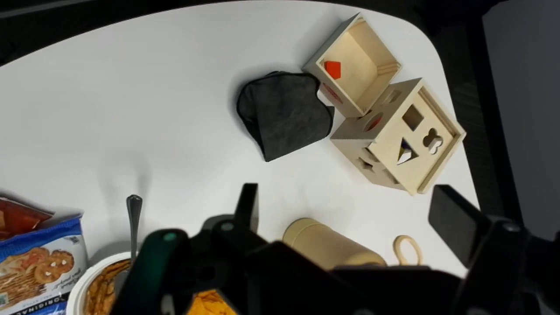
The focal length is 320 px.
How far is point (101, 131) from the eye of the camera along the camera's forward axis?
47.8 centimetres

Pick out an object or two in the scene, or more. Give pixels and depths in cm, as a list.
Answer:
- wooden box (390, 138): 51.5 cm
- table (152, 100): 50.2 cm
- dark cloth (289, 113): 53.5 cm

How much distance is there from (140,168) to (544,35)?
177.1 centimetres

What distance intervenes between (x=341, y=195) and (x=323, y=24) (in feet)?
1.080

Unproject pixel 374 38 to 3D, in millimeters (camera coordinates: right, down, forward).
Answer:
(168, -220, 587)

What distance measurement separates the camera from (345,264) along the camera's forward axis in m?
0.427

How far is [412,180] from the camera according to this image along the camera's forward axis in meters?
0.538

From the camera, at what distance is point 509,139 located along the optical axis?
172.9 centimetres

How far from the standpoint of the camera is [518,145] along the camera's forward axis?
1698mm

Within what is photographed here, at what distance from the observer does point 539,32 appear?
1452 millimetres

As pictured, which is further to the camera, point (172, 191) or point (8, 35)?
point (8, 35)

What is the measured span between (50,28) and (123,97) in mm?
833

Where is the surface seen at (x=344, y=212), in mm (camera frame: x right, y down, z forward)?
(123, 108, 642)

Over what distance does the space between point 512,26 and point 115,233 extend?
1.878 meters

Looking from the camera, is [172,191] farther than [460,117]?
No

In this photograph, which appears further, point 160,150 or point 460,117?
point 460,117

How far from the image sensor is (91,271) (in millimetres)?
426

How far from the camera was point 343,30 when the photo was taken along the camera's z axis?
1.829 feet
